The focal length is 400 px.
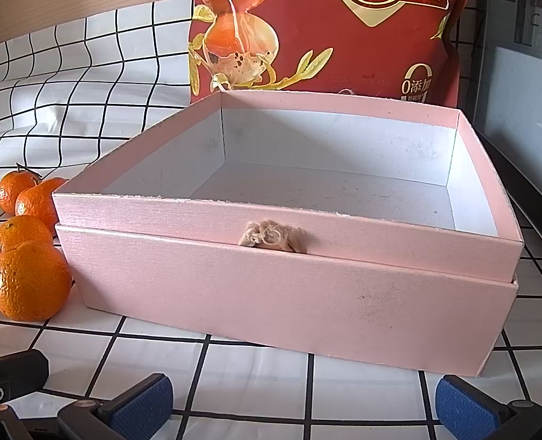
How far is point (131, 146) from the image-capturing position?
0.208 meters

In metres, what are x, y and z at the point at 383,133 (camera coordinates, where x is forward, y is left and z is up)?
(0.311, -0.089, 0.071)

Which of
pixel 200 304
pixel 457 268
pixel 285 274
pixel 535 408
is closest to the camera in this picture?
pixel 535 408

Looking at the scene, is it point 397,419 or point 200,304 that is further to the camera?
point 200,304

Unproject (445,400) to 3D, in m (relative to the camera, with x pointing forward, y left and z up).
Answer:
(0.115, -0.058, -0.059)

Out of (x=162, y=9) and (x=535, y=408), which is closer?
(x=535, y=408)

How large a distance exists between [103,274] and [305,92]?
0.211 meters

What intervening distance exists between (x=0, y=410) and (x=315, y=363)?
0.418ft

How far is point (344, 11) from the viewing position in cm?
28.4

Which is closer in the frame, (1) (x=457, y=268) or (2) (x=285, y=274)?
(1) (x=457, y=268)

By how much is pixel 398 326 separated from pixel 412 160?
201 millimetres

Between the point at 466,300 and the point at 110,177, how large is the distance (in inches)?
6.66

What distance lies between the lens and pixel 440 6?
0.858 feet

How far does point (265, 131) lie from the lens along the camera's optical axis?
1.085 feet

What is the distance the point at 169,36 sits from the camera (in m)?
0.423

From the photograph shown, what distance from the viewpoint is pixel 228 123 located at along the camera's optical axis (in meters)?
0.333

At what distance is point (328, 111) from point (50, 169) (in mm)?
308

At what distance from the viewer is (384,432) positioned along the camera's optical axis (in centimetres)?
13.1

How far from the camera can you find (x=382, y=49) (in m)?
0.289

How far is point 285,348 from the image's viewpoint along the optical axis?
6.71 inches

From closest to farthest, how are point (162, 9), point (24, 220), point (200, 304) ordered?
point (200, 304) → point (24, 220) → point (162, 9)

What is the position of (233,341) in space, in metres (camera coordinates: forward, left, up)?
(0.177, 0.018, -0.055)

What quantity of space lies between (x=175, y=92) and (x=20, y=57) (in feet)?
0.860
